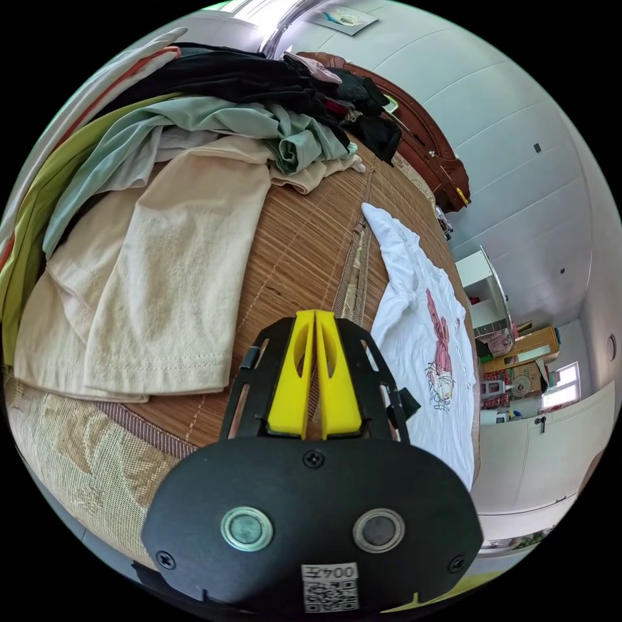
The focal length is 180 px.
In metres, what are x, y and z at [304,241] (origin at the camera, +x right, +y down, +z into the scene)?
(-0.013, -0.114, 0.261)

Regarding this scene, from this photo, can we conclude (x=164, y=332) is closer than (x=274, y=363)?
No

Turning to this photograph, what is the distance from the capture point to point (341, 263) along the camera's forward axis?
290 mm

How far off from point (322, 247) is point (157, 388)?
0.273 meters

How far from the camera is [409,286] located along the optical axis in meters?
0.325

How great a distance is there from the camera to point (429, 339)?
1.262 ft

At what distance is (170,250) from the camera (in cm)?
13.0

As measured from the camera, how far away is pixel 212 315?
0.146m

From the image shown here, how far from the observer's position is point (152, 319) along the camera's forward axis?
11.1 cm

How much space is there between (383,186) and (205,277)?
0.864 meters

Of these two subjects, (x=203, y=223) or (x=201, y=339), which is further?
(x=203, y=223)

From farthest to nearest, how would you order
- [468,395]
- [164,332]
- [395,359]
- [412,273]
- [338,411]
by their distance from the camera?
[468,395], [412,273], [395,359], [164,332], [338,411]

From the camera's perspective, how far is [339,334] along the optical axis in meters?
0.102

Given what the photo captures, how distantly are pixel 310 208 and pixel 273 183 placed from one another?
0.082 metres

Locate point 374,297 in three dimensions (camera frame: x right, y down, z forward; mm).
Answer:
(107, -36, 308)

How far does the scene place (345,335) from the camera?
0.331ft

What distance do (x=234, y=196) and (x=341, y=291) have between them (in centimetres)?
20.0

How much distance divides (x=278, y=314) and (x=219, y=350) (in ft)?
0.260

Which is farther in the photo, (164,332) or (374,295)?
(374,295)

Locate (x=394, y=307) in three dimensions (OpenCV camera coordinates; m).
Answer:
(0.144, -0.019, 0.304)

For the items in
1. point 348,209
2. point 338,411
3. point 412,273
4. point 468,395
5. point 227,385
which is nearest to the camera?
point 338,411

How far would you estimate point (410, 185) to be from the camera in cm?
126.4

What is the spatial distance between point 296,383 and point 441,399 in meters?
0.459
